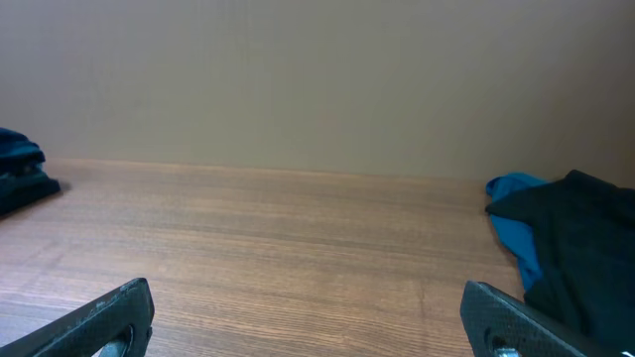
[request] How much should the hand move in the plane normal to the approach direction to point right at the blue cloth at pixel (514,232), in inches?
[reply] Right 10.5 inches and down 6.8 inches
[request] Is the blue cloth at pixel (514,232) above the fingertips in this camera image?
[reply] Yes
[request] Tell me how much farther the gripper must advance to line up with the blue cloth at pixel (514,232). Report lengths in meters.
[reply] Approximately 0.289 meters
